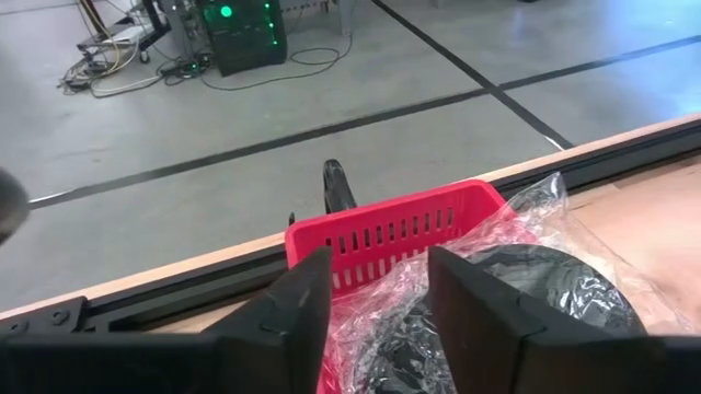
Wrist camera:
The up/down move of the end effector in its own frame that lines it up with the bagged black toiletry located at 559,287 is 2.0 centimetres down.
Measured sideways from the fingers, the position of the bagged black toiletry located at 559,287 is 6.7 centimetres right.
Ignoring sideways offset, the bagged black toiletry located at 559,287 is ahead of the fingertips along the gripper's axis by 1.6 centimetres.
